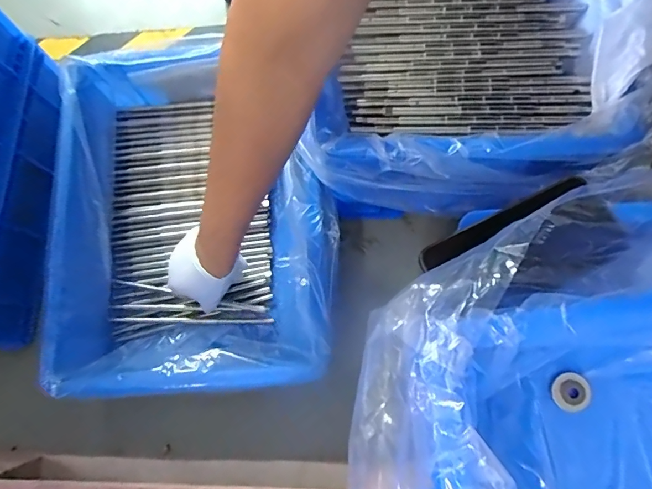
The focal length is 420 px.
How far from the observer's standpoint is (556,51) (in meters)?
0.42

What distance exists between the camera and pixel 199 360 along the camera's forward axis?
44.9cm

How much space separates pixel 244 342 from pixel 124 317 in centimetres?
17.1

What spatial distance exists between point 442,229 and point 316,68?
336mm

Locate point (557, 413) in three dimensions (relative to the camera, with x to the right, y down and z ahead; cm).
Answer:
(17.7, 12.9, 32.0)

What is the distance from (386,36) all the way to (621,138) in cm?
24.3

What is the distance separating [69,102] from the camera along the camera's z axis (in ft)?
1.74

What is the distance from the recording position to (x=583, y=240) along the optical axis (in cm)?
30.5

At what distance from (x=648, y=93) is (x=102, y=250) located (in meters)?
0.64

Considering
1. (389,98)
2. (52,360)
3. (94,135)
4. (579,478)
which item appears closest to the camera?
(579,478)

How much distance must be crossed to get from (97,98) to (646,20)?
24.62 inches

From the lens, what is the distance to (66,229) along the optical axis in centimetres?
48.8

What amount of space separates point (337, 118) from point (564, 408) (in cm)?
32.6

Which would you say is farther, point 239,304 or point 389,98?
point 239,304

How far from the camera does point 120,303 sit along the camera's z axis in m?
0.57

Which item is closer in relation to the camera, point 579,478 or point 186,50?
point 579,478

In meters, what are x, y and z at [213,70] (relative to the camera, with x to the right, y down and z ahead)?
(-0.144, -0.223, 0.537)

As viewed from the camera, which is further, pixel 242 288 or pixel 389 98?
pixel 242 288

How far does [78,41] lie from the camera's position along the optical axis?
708 mm

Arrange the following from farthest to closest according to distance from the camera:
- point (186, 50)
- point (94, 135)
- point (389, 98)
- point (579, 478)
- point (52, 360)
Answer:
point (94, 135) → point (186, 50) → point (52, 360) → point (389, 98) → point (579, 478)

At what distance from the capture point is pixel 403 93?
0.41 m

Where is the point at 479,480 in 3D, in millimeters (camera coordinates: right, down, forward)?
(78, 120, 212)

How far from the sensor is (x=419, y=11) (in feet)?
1.40
